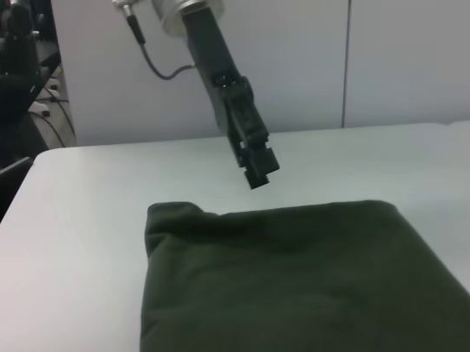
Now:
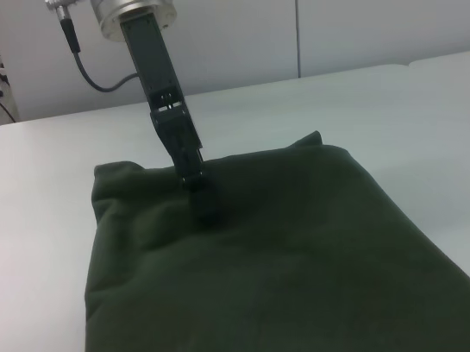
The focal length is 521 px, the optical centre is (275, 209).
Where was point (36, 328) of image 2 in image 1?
[92, 344]
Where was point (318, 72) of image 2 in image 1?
[361, 124]
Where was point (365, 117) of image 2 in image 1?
[407, 172]
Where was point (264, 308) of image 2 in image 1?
[310, 348]
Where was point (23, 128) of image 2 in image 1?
[81, 153]
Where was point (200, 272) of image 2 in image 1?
[249, 306]
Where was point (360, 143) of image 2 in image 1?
[402, 197]
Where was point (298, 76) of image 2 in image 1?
[342, 126]
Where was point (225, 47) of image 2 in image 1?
[276, 93]
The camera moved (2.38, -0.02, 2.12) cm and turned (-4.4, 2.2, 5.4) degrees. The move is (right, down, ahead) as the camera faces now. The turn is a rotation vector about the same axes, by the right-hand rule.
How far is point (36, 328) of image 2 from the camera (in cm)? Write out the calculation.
Same point in image 1: (92, 344)
Lens distortion: small
Without the rotation = (92, 344) rotated by (4.4, -2.2, -5.4) degrees = (84, 321)
Shift in x = 84 − 36 = 48 px
Pixels from centre = 84 − 275 = -191 px
Depth = (focal length × move right − pixels from centre × move ahead) ÷ shift = (521 × 2.38 − (-191) × 2.12) ÷ 48 = (1239.98 − (-404.92)) ÷ 48 = 1644.9 ÷ 48 = 34.3 cm
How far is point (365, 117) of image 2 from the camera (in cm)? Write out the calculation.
Same point in image 1: (407, 172)
Lens distortion: small
Without the rotation = (407, 172) rotated by (4.4, -2.2, -5.4) degrees = (381, 121)
Shift in x = 381 − 365 = 16 px
Pixels from centre = 381 − 275 = 106 px
Depth = (focal length × move right − pixels from centre × move ahead) ÷ shift = (521 × 2.38 − 106 × 2.12) ÷ 16 = (1239.98 − 224.72) ÷ 16 = 1015.26 ÷ 16 = 63.5 cm
